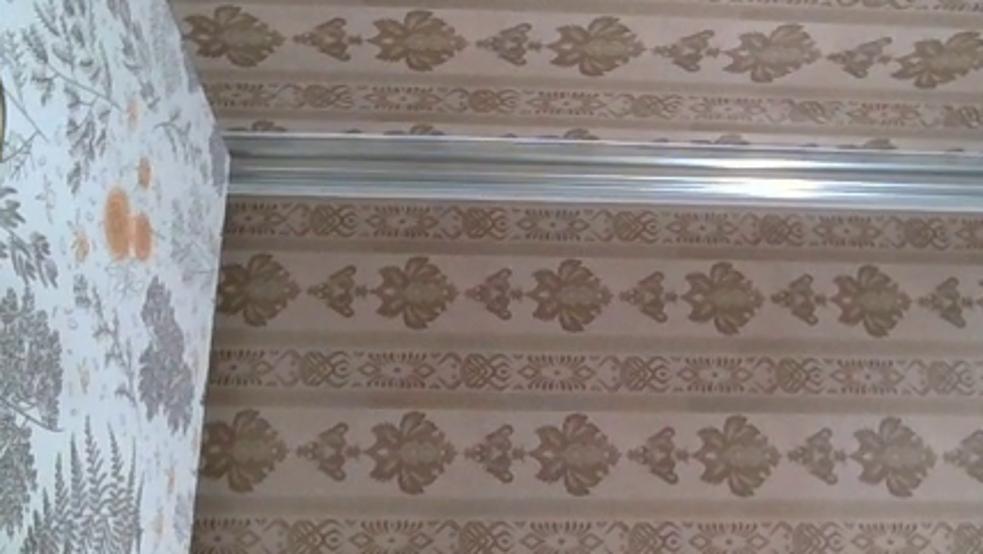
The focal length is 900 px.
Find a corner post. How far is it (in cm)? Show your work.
Pixel: (706, 175)
Opposite edges: (716, 204), (718, 147)
Size in the image = √((718 − 716)² + (204 − 147)²) = 57 px
Real size ≈ 5.1 cm
Depth = focal length × real size ÷ size in the image = 900 × 5.1 ÷ 57 = 80.5 cm
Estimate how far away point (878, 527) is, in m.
0.732
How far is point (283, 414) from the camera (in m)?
0.736
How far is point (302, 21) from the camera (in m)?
0.648
